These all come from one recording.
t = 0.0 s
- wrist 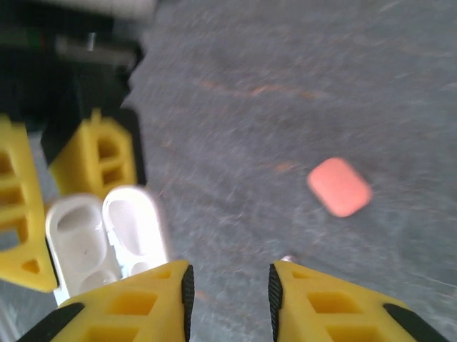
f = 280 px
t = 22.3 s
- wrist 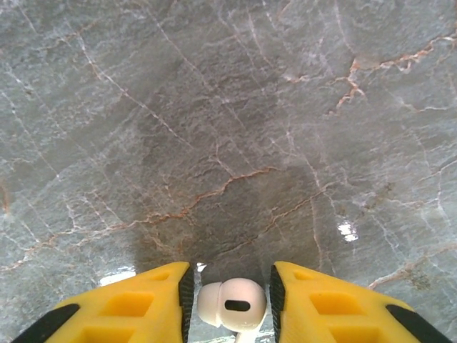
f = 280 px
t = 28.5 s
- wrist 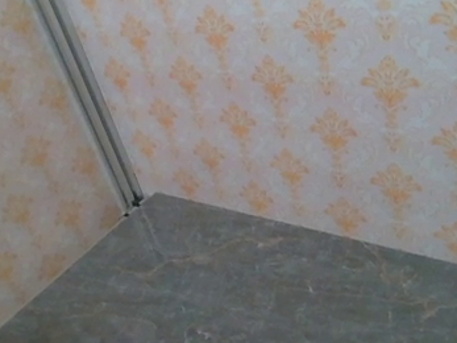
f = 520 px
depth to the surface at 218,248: 28.9 in
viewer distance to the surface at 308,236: 27.9 in
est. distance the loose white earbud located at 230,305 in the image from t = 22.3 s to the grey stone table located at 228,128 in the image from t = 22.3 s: 2.1 in
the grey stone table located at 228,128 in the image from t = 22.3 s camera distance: 3.2 in
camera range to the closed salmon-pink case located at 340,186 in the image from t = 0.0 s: 11.1 in
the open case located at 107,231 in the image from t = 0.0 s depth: 4.4 in
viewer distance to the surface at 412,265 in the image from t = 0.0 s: 10.3 in
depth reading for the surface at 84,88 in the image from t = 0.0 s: 4.3 in
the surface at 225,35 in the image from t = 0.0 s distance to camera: 16.4 in
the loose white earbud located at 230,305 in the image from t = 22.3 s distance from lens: 3.3 in
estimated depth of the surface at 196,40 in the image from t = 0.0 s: 16.8 in
